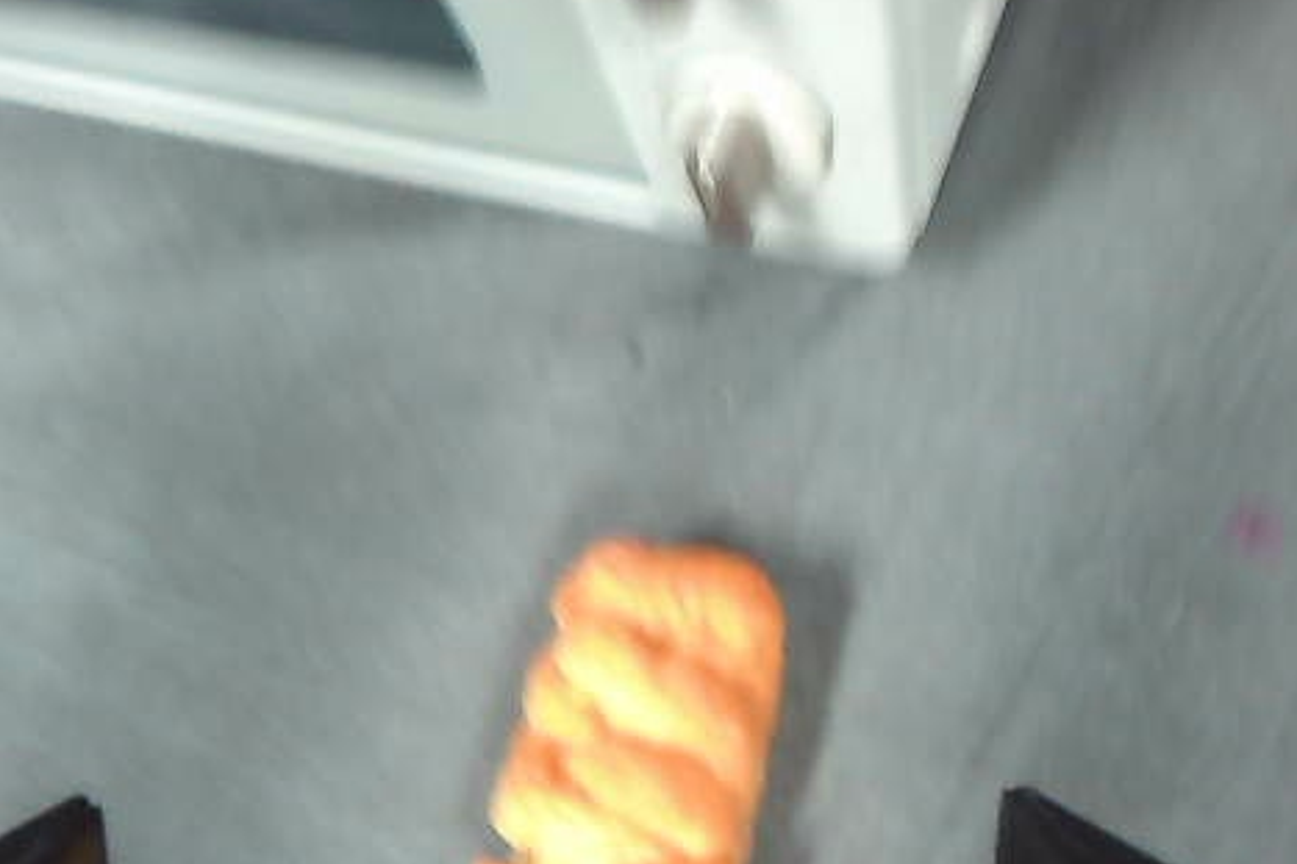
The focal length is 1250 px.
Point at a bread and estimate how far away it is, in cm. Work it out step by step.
Location: (631, 770)
Opposite edges: (510, 753), (758, 813)
Apparent span = sqrt((758 - 510)^2 + (813 - 753)^2) = 255 px
Actual span ≈ 5.8 cm
Depth = focal length * actual span / apparent span = 1250 * 5.8 / 255 = 28.4 cm
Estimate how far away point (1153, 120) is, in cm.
32.1
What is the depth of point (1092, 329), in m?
0.310
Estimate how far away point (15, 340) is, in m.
0.412
